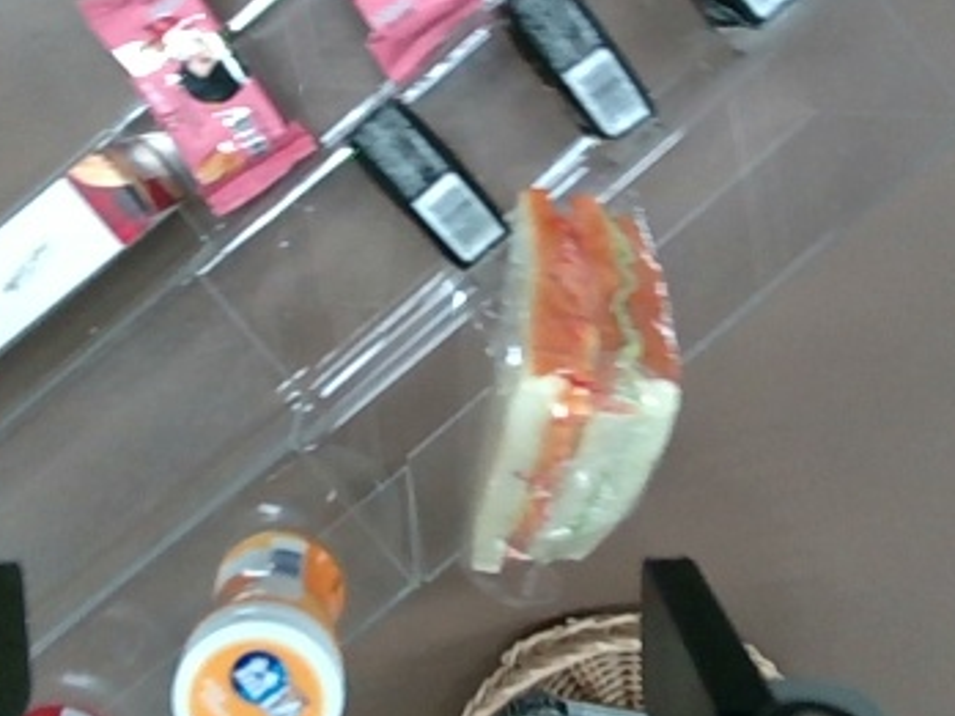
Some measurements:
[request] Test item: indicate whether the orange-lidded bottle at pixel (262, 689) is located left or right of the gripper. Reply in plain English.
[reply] Left.
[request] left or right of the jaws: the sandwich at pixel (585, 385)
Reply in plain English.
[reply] Pretty sure it's right.
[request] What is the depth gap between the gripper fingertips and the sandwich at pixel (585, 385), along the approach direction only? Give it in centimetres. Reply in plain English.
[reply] About 16.2 cm, forward only.
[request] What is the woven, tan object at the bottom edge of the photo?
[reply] A wicker basket
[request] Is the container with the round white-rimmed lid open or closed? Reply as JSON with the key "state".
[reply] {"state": "closed"}
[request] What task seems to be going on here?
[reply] Picking up or placing packaged food items
